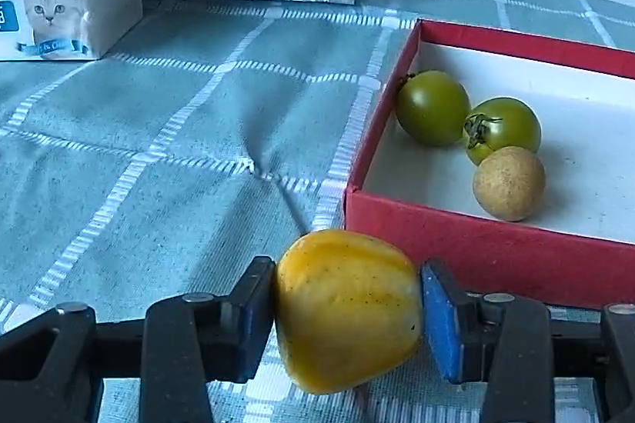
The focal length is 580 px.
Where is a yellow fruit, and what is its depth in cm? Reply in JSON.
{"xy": [347, 291], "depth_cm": 13.0}
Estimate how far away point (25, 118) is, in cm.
27.5
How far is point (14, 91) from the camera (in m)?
0.300
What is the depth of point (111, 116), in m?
0.282
